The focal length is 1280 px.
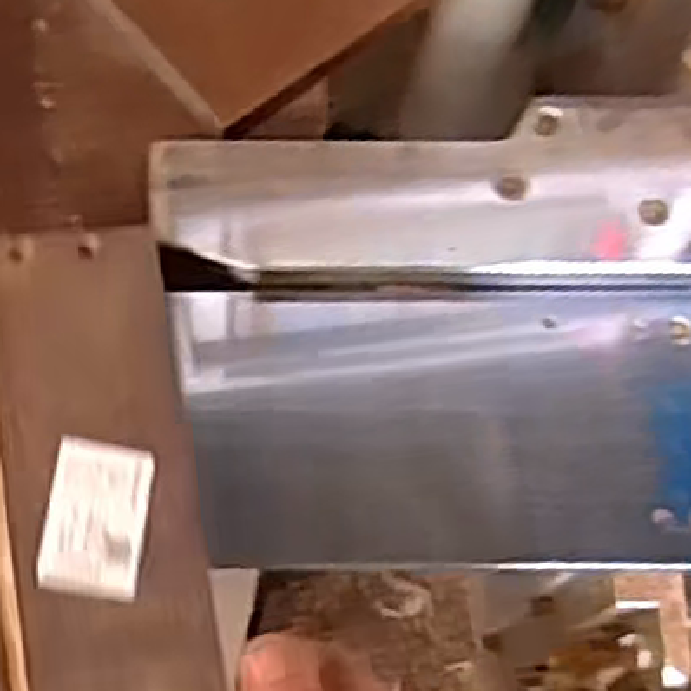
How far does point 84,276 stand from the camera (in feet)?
1.82

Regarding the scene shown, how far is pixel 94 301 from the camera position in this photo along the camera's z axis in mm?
552

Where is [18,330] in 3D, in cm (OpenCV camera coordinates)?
(-14.1, -0.6, 53.7)

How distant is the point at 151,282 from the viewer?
0.56 meters

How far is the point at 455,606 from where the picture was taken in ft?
4.71

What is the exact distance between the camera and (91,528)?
1.695 ft

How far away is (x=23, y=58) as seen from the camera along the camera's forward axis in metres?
0.68

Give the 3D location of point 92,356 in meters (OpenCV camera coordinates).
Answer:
(-0.109, 0.005, 0.543)

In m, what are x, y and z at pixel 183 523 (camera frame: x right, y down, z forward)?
(-0.068, 0.074, 0.528)

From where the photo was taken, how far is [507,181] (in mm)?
631

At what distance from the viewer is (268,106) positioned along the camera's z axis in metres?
0.66

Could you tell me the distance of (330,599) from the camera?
1431 millimetres
